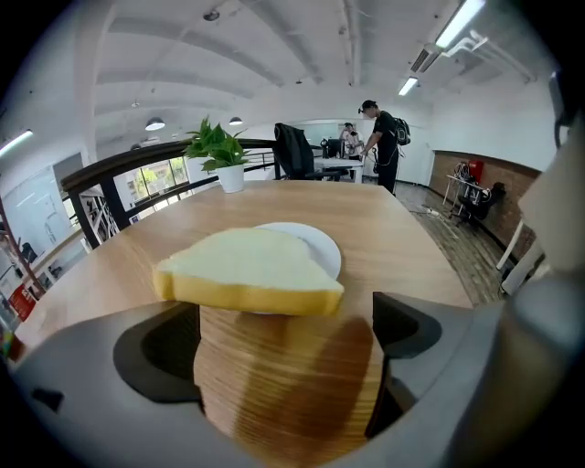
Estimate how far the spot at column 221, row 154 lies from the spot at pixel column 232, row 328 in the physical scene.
47.7 centimeters
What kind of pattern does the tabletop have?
Light brown wood grain
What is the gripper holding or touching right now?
Nothing that can be clearly seen
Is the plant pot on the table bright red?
No, the plant pot is white.
